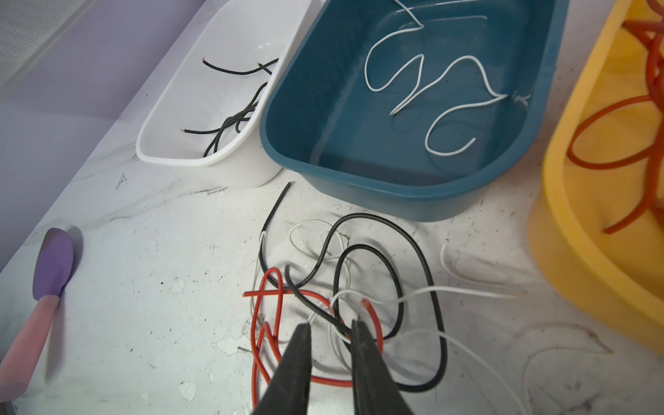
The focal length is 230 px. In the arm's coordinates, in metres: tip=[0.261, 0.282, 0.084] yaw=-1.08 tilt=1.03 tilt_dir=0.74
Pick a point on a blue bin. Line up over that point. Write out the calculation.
Blue bin: at (333, 136)
Going straight down, the gripper lands at: (366, 336)
Offset right in the image ≈ -0.015 m
Offset up in the image ≈ 0.158 m
Image right, in the arm's axes = (cos(yaw), sin(yaw)) = (cos(-1.08), sin(-1.08)) = (0.471, -0.882)
Image up, in the arm's axes = (-sin(yaw), cos(yaw)) = (0.882, 0.471)
Move = offset right · image right + offset up · image up = -0.015 · (0.471, -0.882) + 0.158 · (0.882, 0.471) = (0.132, 0.088) m
Target = tip + move = (0.261, 0.282) + (0.132, 0.088) = (0.393, 0.370) m
Distance to move = √(0.132² + 0.088²) = 0.159 m
Lined up before the move (within 0.02 m)? 0.159 ≥ 0.02, so no
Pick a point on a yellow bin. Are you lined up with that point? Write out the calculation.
Yellow bin: at (586, 278)
Going straight down, the gripper lands at: (366, 336)
Offset right in the image ≈ 0.095 m
Offset up in the image ≈ 0.015 m
Image right, in the arm's axes = (cos(yaw), sin(yaw)) = (cos(-1.08), sin(-1.08)) = (0.471, -0.882)
Image up, in the arm's axes = (-sin(yaw), cos(yaw)) = (0.882, 0.471)
Move = offset right · image right + offset up · image up = 0.095 · (0.471, -0.882) + 0.015 · (0.882, 0.471) = (0.058, -0.077) m
Target = tip + move = (0.261, 0.282) + (0.058, -0.077) = (0.319, 0.205) m
Distance to move = √(0.058² + (-0.077)²) = 0.096 m
Lined up (within 0.02 m)? 0.096 ≥ 0.02, so no
